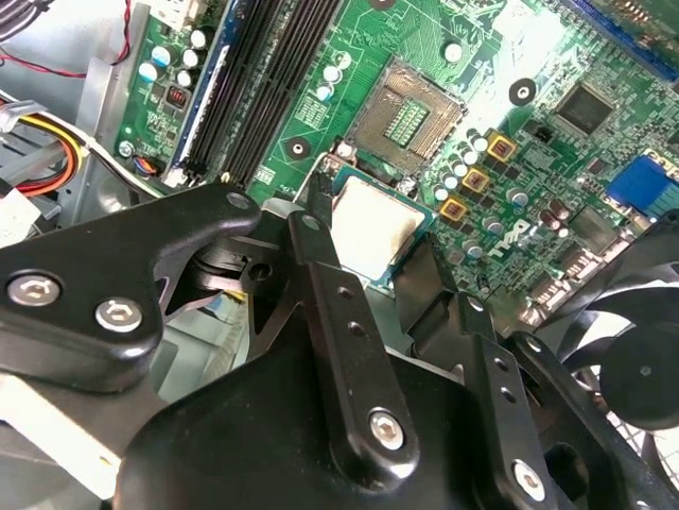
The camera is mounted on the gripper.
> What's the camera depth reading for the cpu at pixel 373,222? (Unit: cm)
15.1 cm.
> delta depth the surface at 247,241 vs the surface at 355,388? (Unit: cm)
3.7 cm.
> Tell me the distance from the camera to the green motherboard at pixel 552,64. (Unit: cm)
18.0 cm.
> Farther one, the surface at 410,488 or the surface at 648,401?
The surface at 648,401.
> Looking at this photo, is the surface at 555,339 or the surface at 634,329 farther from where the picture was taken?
The surface at 555,339.
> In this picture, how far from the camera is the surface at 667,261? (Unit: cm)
15.7 cm.
